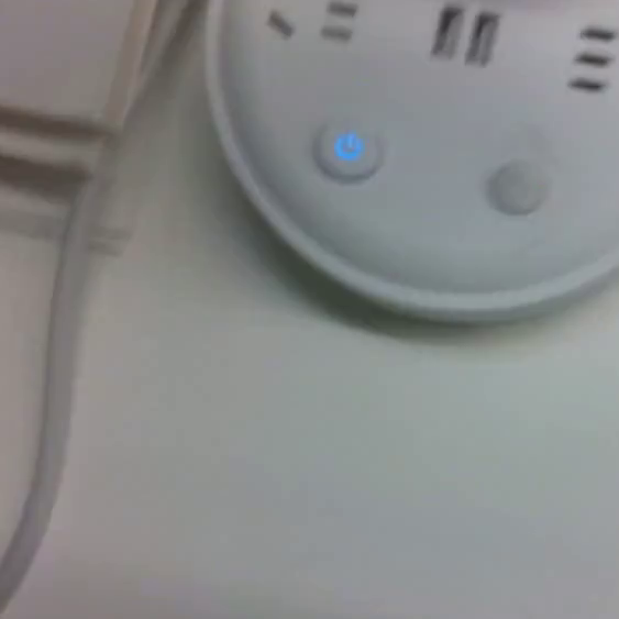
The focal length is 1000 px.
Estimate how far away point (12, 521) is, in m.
0.276
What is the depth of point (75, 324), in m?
0.281
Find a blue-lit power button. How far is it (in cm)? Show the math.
Position in the image: (346, 147)
Edge pixels: (316, 151), (381, 159)
Apparent size = sqrt((381 - 316)**2 + (159 - 151)**2) = 65 px
Actual size ~ 1.6 cm
Depth = focal length * actual size / apparent size = 1000 * 1.6 / 65 = 24.6 cm
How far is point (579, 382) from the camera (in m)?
0.267
